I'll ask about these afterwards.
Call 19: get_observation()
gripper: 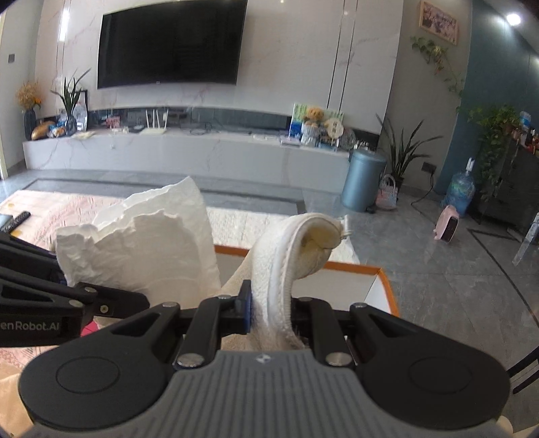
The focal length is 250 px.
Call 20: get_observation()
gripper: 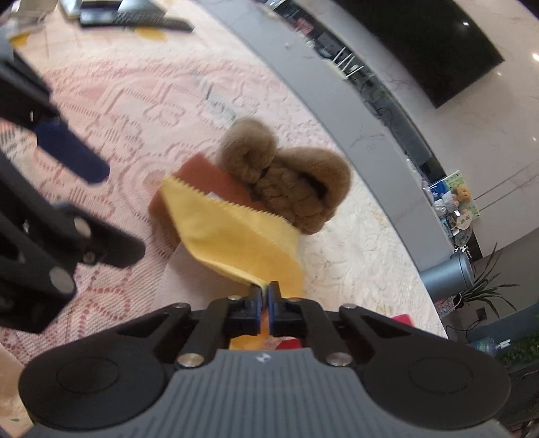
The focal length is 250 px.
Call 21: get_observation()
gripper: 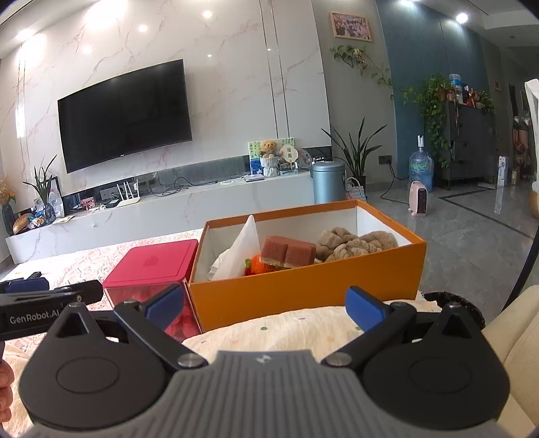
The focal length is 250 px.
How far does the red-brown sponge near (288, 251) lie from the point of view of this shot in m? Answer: about 0.32 m
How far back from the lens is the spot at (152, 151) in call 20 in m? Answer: about 0.21 m
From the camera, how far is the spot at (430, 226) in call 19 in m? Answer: about 1.62 m
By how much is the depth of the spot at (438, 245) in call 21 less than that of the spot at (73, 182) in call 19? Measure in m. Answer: 0.40 m
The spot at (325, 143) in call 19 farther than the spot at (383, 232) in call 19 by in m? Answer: about 0.27 m
